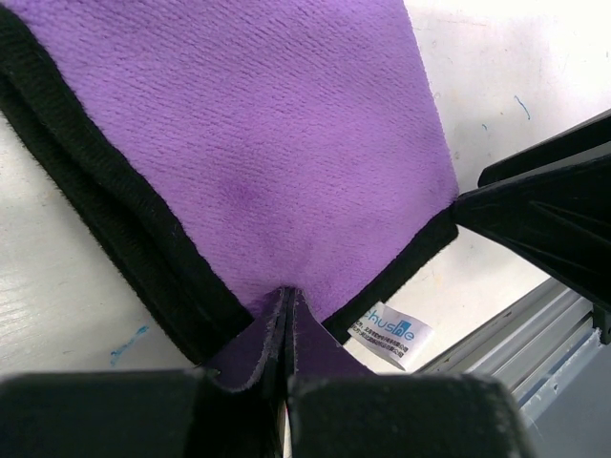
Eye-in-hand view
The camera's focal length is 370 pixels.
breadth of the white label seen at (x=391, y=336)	2 centimeters
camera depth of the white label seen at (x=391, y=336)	15 centimeters
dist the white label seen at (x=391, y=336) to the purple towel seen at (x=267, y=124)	9 centimeters
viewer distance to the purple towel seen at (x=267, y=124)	13 centimeters
